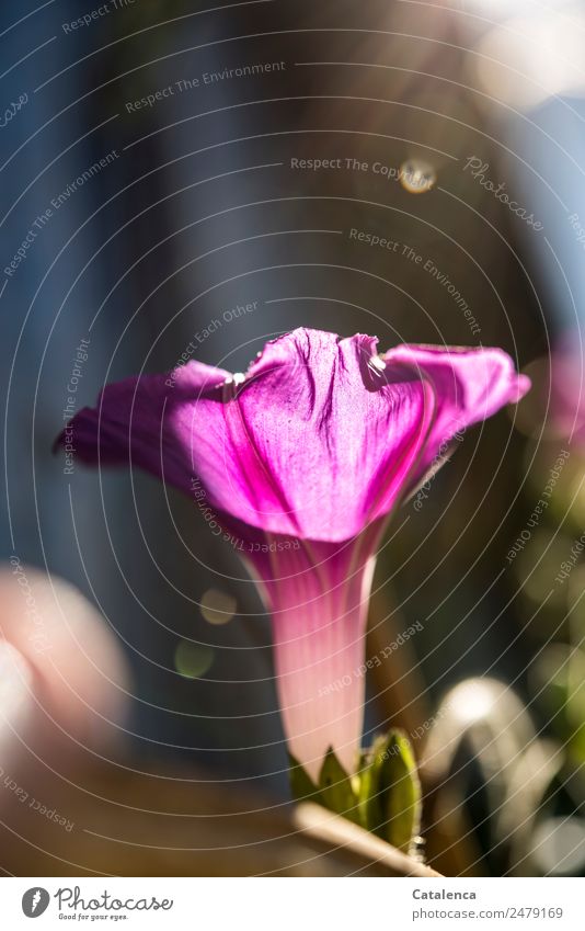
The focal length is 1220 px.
Side to side, the width of the pink flower tube is about five centimetres.
The distance between the lens and the green leaf located at [391, 792] is fourteen centimetres.
The pink flower tube lies at roughly fourteen centimetres from the camera.
